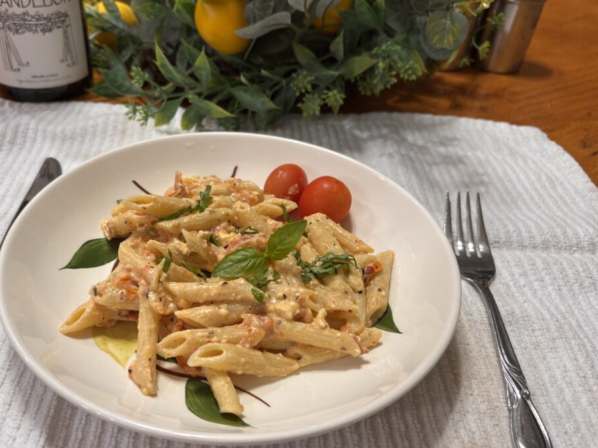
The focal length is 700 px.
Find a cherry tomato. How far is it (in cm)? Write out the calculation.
Pixel: (326, 198)
Edges: (301, 198), (350, 199)
Span in pixels = sqrt((350 - 301)^2 + (199 - 198)^2) = 49 px
True span: about 2.9 cm
Depth = focal length * true span / span in pixels = 700 * 2.9 / 49 = 41.4 cm
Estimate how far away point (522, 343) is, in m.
0.373
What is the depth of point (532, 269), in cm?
42.2
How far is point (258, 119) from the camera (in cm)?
53.3
